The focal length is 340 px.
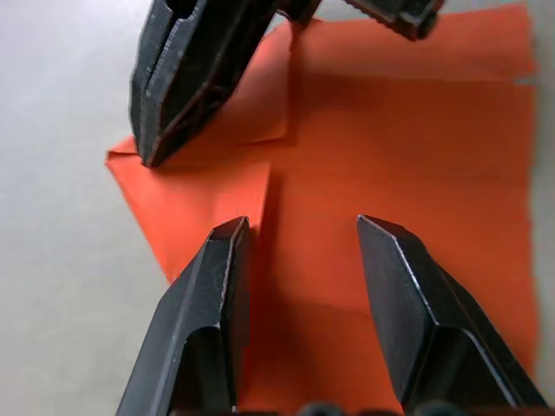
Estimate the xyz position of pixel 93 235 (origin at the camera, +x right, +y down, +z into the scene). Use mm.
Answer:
(-65, 10, 119)

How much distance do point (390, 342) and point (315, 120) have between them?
7.4cm

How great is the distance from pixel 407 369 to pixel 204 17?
10.0 centimetres

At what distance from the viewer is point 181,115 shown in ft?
0.359

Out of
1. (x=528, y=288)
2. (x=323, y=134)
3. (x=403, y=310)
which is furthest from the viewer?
(x=323, y=134)

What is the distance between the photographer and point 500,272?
0.088 metres

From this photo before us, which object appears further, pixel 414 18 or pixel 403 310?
pixel 414 18

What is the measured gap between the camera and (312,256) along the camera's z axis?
0.099 metres

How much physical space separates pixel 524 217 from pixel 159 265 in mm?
111

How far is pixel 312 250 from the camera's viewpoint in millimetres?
100

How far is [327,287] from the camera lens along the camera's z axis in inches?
3.74

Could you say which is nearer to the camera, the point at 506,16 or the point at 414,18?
the point at 414,18

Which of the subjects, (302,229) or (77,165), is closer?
(302,229)

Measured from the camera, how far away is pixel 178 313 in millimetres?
63

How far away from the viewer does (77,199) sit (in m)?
0.127

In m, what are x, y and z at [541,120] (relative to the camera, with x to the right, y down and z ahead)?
(0.090, -0.030, 0.115)

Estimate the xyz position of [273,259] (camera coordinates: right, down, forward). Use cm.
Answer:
(-0.1, 1.5, 10.0)

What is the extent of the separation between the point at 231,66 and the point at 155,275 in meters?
0.071

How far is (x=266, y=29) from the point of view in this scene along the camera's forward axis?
0.110 m

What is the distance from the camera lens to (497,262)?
0.089 m

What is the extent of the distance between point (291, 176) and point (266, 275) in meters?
0.033

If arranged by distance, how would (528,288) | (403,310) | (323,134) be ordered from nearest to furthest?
1. (403,310)
2. (528,288)
3. (323,134)

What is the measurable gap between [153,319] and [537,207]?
11.2 cm
